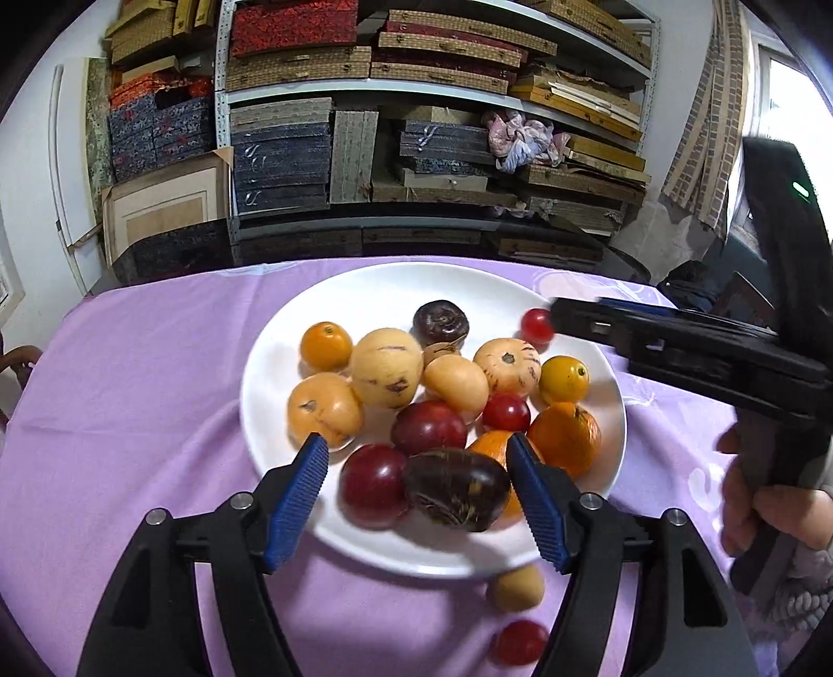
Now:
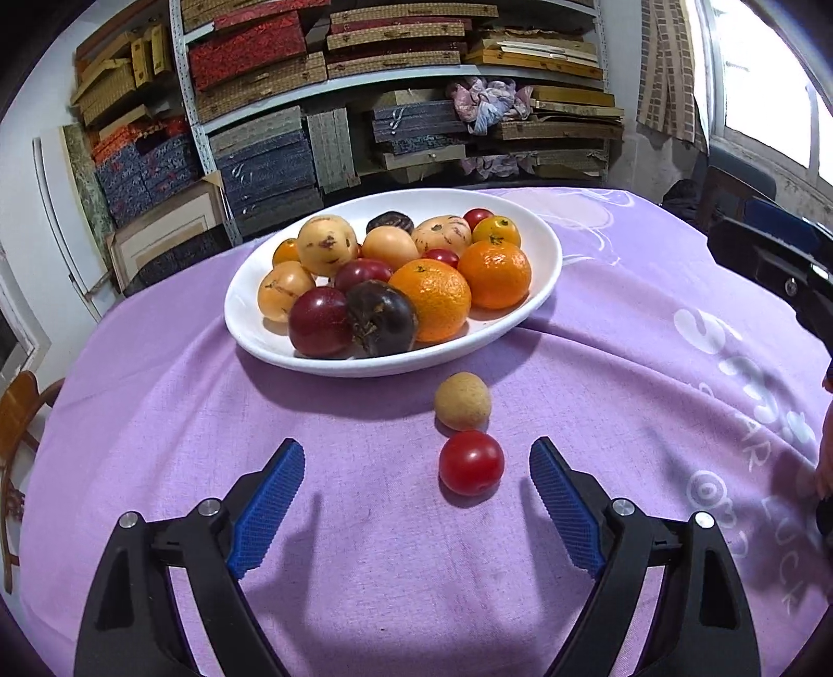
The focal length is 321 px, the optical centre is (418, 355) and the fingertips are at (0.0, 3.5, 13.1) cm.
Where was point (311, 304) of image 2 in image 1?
[374, 472]
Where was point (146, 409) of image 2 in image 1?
[138, 518]
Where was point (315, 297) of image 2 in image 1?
[380, 461]
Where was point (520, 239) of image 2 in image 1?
[589, 390]
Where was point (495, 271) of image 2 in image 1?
[574, 449]
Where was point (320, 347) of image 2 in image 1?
[371, 519]
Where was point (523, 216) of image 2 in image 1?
[586, 347]
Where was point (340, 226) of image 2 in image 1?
[413, 360]
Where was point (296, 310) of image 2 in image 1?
[353, 474]
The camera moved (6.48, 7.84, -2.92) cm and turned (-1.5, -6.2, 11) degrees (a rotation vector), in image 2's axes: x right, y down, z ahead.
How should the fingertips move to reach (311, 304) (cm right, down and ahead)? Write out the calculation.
In image 1: (374, 472)
Lens distortion: small
Without the rotation = (374, 472) rotated by (1.5, 6.2, -11) degrees = (431, 465)
Parallax in y = 465 - 304 = 161 px
Pixels from centre = 465 - 355 = 110 px
Depth = (focal length · move down - pixels from centre · move ahead) / parallax = (321 · 7.84 - 110 · (-2.92)) / 161 = (2516.64 - (-321.2)) / 161 = 2837.84 / 161 = 17.6 cm
Right of the camera ≈ -6.2 cm
Down from the camera ≈ -2.9 cm
From the fingertips = (right, down, depth) - fingertips = (-6.2, -2.9, 17.6) - (0.0, 3.5, 13.1) = (-6.2, -6.4, 4.5) cm
Is that point where the fingertips would close? no
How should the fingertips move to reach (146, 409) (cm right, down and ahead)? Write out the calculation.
In image 1: (138, 518)
Lens distortion: too large to triangulate
Depth ≈ 16.7 cm
Right of the camera ≈ -19.7 cm
Down from the camera ≈ 3.9 cm
From the fingertips = (right, down, depth) - fingertips = (-19.7, 3.9, 16.7) - (0.0, 3.5, 13.1) = (-19.7, 0.4, 3.6) cm
Is that point where the fingertips would close? no
